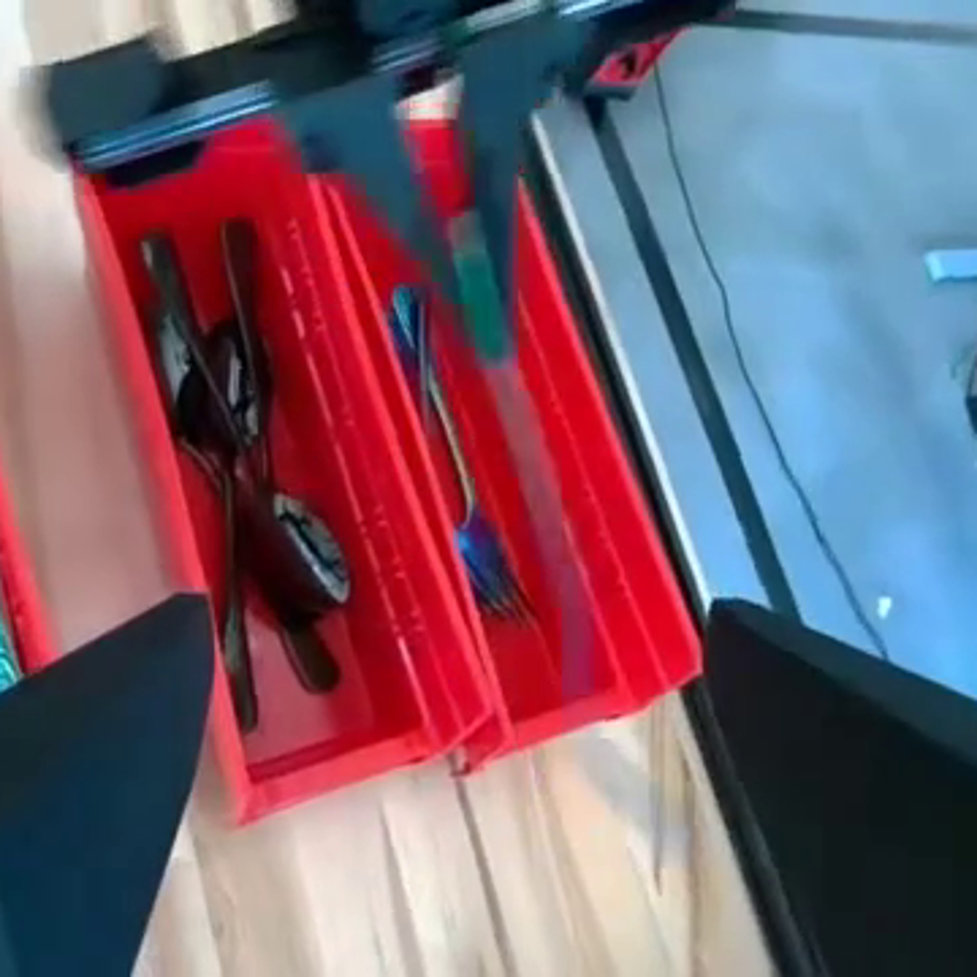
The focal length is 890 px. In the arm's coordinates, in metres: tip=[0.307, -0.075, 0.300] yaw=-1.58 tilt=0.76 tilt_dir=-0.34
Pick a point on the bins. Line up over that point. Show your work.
Bins: pixel (457, 652)
Spot straight below the gripper: (190, 760)
Error right in the image ≈ 0.092 m
Error up in the image ≈ 0.039 m
Image right, in the arm's axes = (cos(yaw), sin(yaw)) = (cos(-1.58), sin(-1.58)) = (-0.009, -1.000)
Image up, in the arm's axes = (-sin(yaw), cos(yaw)) = (1.000, -0.009)
Move = error right × image right + error up × image up = 0.092 × (-0.009, -1.000) + 0.039 × (1.000, -0.009) = (0.038, -0.092) m
Goal = tip + move = (0.307, -0.075) + (0.038, -0.092) = (0.345, -0.167) m
Length of the move = √(0.038² + (-0.092)²) = 0.100 m
Lined up already (within 0.02 m)? 0.100 ≥ 0.02, so no
